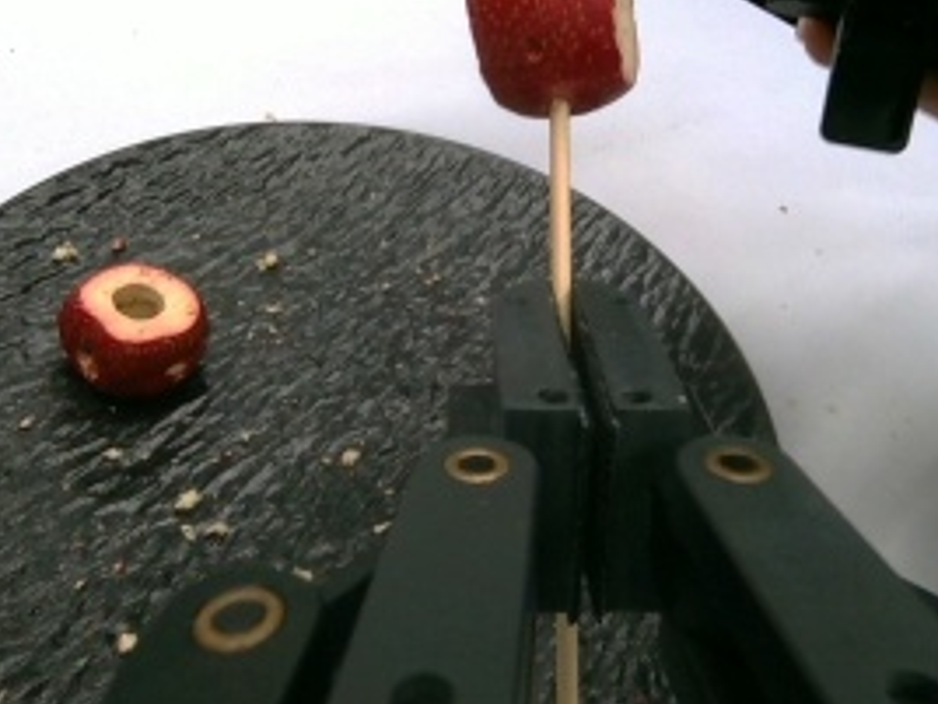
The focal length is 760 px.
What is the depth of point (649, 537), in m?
0.08
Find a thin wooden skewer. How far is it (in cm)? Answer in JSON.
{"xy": [568, 681], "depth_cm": 9.0}
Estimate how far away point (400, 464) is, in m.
0.18
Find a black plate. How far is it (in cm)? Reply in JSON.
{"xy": [1, 544], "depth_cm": 14.1}
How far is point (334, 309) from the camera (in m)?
0.21
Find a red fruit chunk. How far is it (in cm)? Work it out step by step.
Position in the image: (131, 316)
Endpoints: (71, 361), (196, 299)
Size in the image = √((196 − 71)² + (361 − 299)²) = 140 px
Actual size ≈ 2.9 cm
Distance = focal length × actual size / size in the image = 760 × 2.9 / 140 = 15.7 cm
